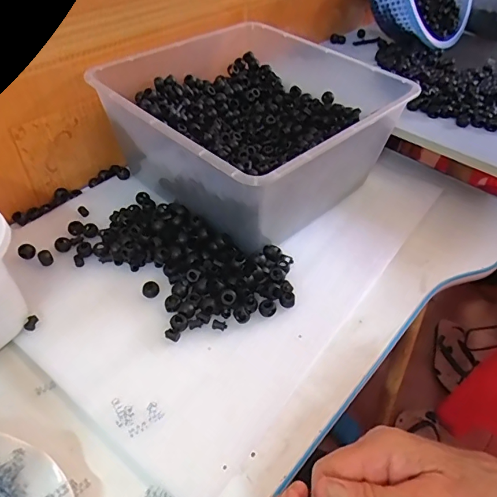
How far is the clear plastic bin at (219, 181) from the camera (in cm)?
56.6
